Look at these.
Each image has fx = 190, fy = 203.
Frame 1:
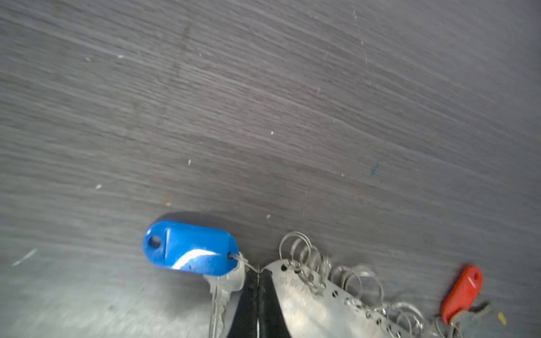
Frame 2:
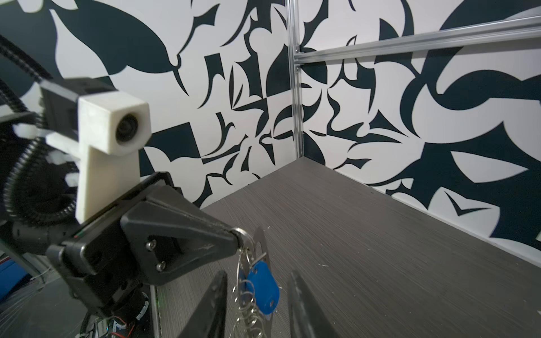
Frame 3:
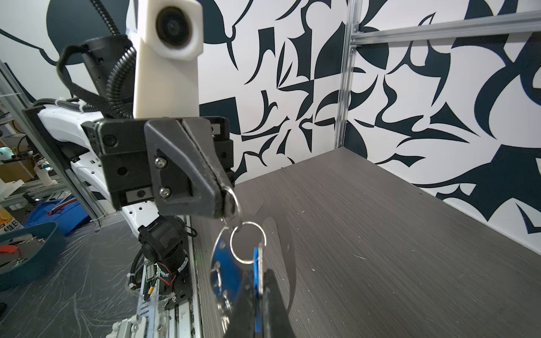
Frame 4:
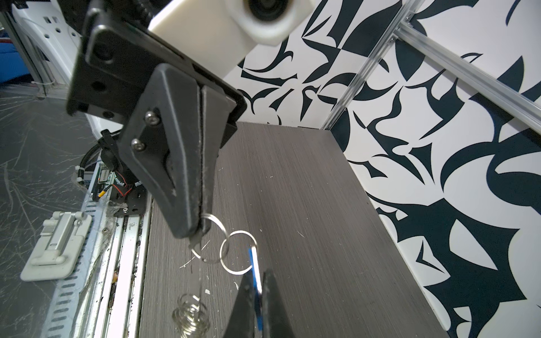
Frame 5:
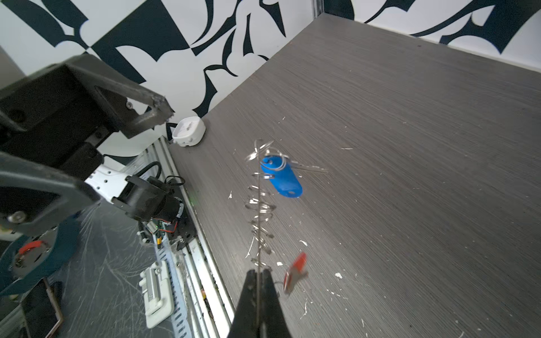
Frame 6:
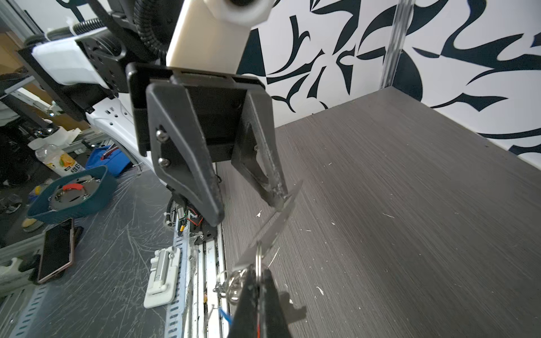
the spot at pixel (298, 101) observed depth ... 753 millimeters
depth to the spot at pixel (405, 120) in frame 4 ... 625 millimeters
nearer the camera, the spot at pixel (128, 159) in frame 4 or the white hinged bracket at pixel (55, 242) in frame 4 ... the spot at pixel (128, 159) in frame 4
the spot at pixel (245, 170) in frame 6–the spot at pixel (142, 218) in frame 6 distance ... 538 millimeters
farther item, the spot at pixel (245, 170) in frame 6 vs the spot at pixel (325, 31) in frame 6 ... the spot at pixel (325, 31) in frame 6
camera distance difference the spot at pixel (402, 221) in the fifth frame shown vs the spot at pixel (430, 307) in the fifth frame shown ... 55 millimeters
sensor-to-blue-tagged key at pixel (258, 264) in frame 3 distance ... 91 millimeters
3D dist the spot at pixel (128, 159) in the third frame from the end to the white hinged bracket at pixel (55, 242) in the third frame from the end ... 369 millimeters
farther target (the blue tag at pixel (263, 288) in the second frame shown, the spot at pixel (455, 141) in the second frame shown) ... the spot at pixel (455, 141) in the second frame shown
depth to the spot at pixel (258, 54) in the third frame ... 636 millimeters
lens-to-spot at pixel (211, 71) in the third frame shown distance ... 605 millimeters
